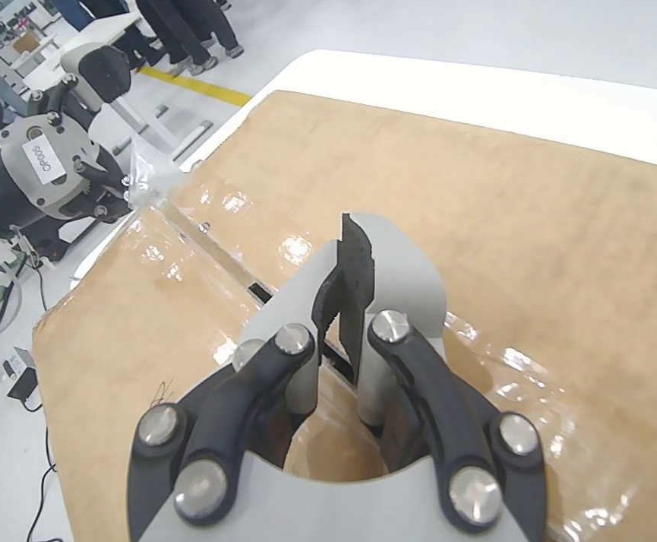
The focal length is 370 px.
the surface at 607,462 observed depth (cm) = 8.8
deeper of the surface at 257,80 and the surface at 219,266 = surface at 257,80
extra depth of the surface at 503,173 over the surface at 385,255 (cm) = 3.9
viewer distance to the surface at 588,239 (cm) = 11.3
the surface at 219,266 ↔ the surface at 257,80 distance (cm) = 229.7
